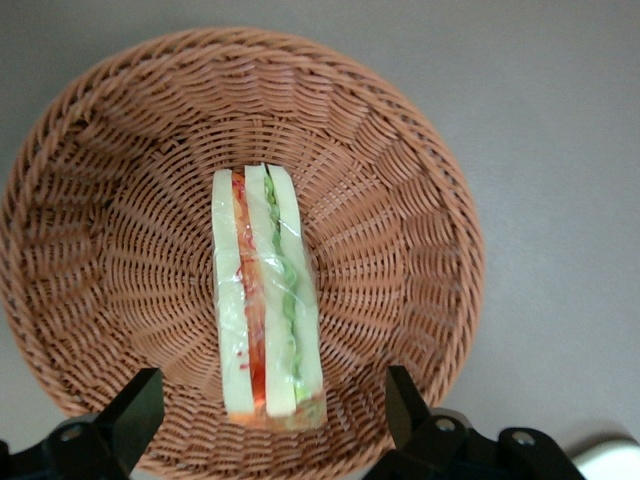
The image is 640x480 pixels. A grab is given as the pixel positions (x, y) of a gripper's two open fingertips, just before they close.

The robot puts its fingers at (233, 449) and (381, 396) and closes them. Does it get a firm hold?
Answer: No

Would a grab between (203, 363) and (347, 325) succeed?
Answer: Yes

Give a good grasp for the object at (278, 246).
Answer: [[194, 365], [354, 317]]

